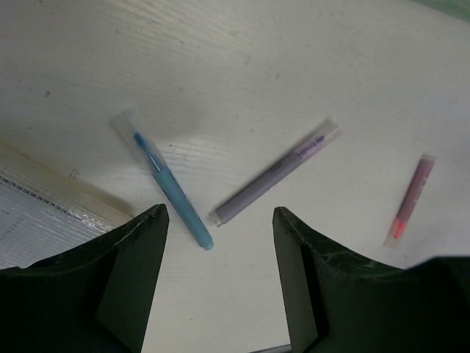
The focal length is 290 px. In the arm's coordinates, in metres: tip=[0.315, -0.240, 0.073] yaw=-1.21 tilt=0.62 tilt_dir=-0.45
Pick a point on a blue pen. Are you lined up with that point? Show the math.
Blue pen: pixel (165, 184)
Where the gripper would land, going straight down: (184, 170)
Error right in the image: about -0.014 m
Error up in the image: about -0.004 m
Image right, in the arm's axes = (cos(yaw), sin(yaw)) = (cos(-1.21), sin(-1.21)) = (0.353, -0.936)
Image up, in the arm's axes = (-sin(yaw), cos(yaw)) = (0.936, 0.353)
Move = error right * image right + error up * image up = -0.014 * (0.353, -0.936) + (-0.004) * (0.936, 0.353) = (-0.009, 0.012) m
Target = tip + move = (0.315, -0.240) + (-0.009, 0.012) = (0.306, -0.228) m
Length of the move = sqrt((-0.009)^2 + 0.012^2) = 0.015 m
Lined up (within 0.02 m)? 0.015 < 0.02, so yes
